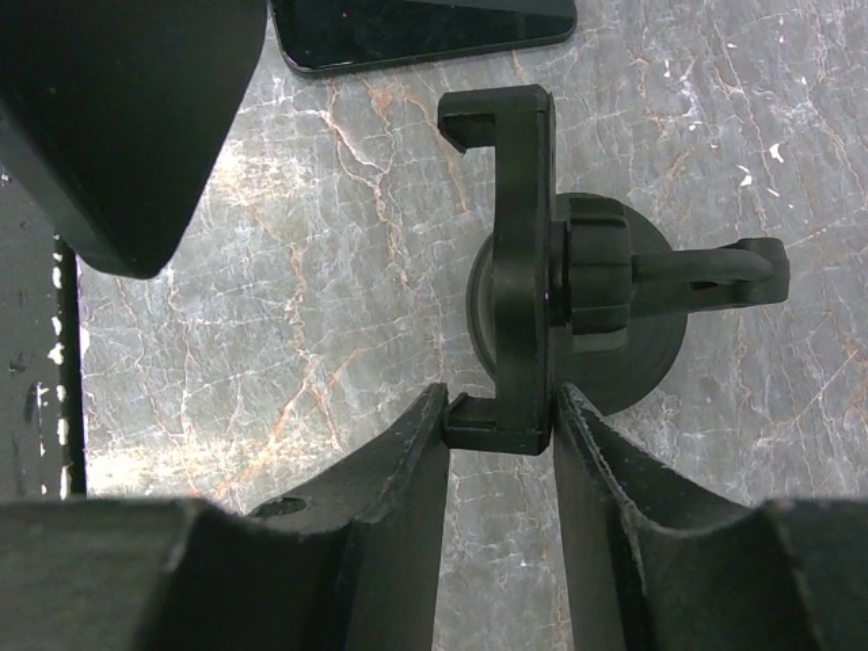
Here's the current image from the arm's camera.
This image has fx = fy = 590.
Determine if the end effector, advanced 40 cm along its pointing direction, would still be short of the black phone at (339, 34). (yes/no)
no
Estimate the left/right move needed to align the gripper with the black phone at (339, 34). Measure in centimetres.
7.7 cm to the left
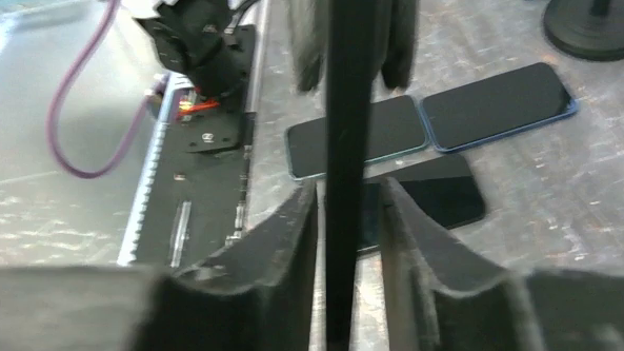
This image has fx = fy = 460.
Determine if the end effector, advanced 30 cm along its pointing direction, would still be short of the black phone at (438, 180). (yes/no)
no
Estimate the left/right move needed to align the gripper with the black phone at (438, 180). Measure in centimetres.
8.2 cm to the right
